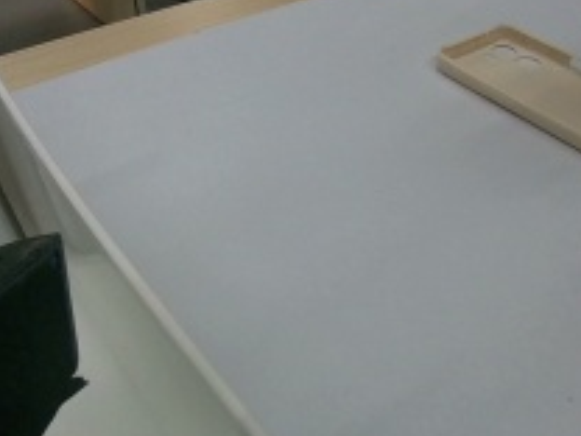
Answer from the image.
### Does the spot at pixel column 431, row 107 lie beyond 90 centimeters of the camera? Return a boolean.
False

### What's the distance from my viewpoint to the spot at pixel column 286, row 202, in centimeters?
The spot at pixel column 286, row 202 sits about 31.6 centimeters away.

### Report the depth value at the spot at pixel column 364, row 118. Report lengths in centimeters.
37.4 centimeters.

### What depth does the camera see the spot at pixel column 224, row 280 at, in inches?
Around 10.9 inches.

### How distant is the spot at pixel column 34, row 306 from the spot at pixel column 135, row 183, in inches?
That's roughly 10.0 inches.

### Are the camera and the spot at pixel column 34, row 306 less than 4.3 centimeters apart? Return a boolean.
False

